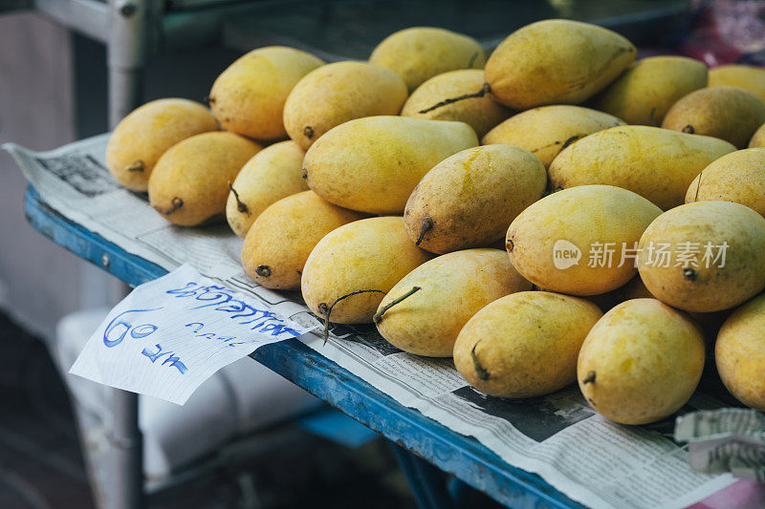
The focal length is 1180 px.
- Measured from the camera, is pixel <249, 206> farther than pixel <540, 430>? Yes or no?
- Yes.
- Quick check: how far is the ripe yellow mango @ <638, 161> from the white paper sign @ <178, 335>, in cm?
- 34.9 cm.
- Tell me the distance between the camera and the ripe yellow mango @ <638, 161>. [cm]
- 83.9 cm.
- Estimate depth: the white paper sign @ <178, 335>. [cm]
- 82.5 cm.
- Is pixel <560, 34> more distant from the camera than 160 cm? Yes or no?
- No.
- how far away is pixel <596, 254> from the camera in this shot
[cm]
- 75.9 cm.
- How far is pixel <560, 34> to pixel <540, 430>, in cm?
- 36.0 cm.
